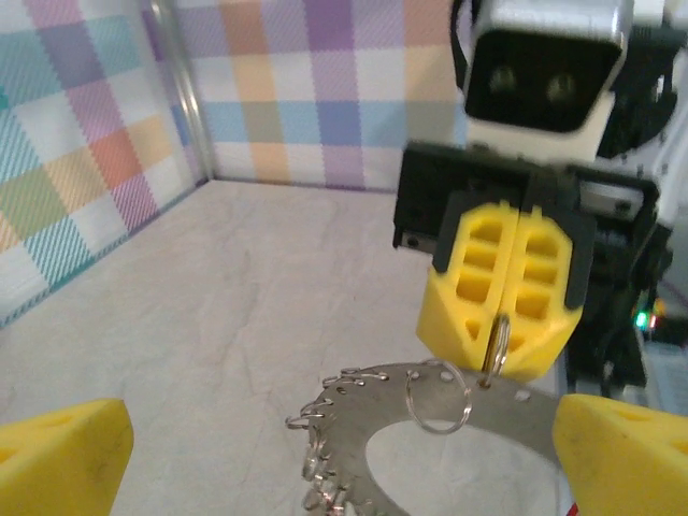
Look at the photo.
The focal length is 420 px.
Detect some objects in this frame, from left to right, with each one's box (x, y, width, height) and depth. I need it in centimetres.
1. plaid fabric: [0, 0, 195, 326]; 71.8 cm
2. plaid fabric: [177, 0, 287, 190]; 79.5 cm
3. metal ring: [405, 359, 67, 76]; 13.6 cm
4. metal ring: [478, 314, 33, 74]; 12.7 cm

